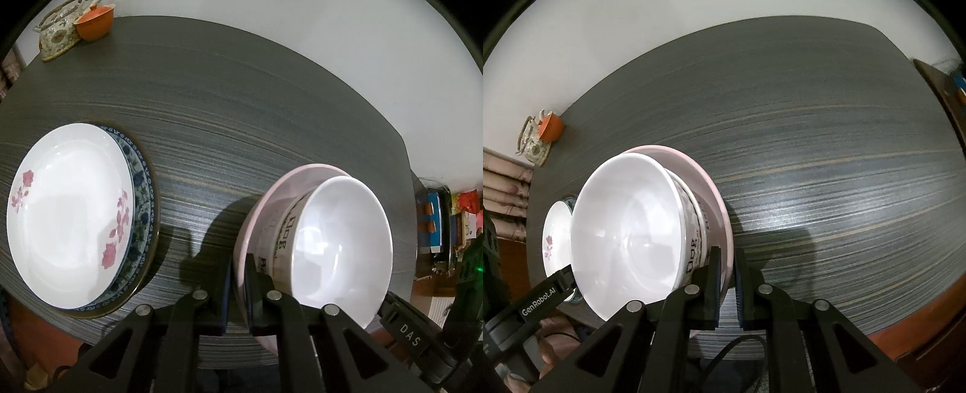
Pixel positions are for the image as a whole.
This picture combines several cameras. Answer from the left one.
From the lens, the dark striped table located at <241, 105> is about 204mm away.
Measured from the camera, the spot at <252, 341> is 164mm away.
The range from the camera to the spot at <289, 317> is 61mm.
